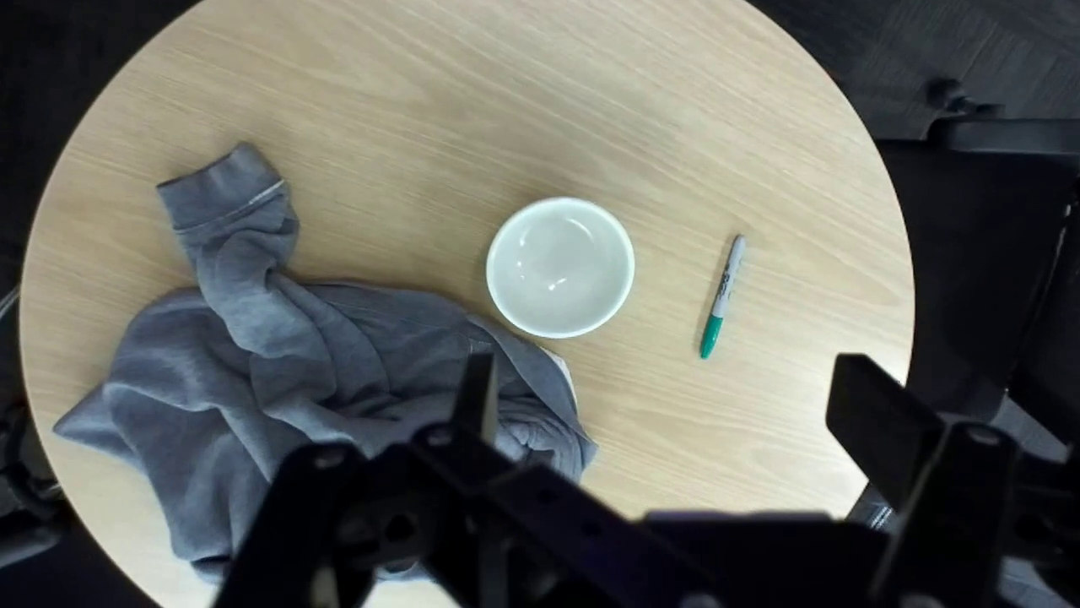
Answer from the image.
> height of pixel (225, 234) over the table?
Around 27 millimeters
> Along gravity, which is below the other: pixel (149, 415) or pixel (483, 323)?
Pixel (483, 323)
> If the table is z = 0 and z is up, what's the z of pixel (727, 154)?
Around 0 millimeters
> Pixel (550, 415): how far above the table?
Around 40 millimeters
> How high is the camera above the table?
Around 564 millimeters
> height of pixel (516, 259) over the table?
Around 26 millimeters
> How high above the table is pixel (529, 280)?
Around 20 millimeters
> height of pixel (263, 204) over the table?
Around 20 millimeters
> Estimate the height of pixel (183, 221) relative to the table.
Around 16 millimeters
